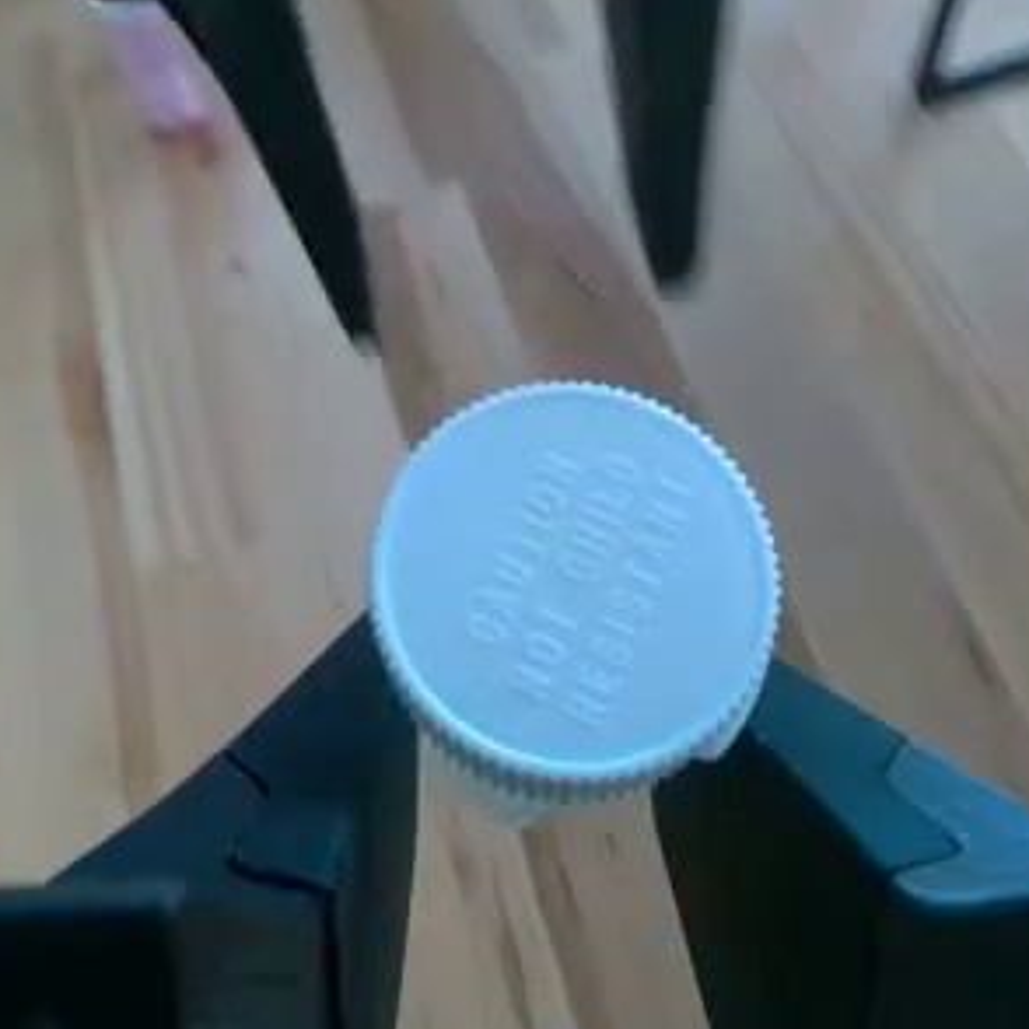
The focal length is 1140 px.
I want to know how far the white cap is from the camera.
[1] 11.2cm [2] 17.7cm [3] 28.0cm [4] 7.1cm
4
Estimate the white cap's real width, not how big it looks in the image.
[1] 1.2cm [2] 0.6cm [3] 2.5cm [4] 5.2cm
3
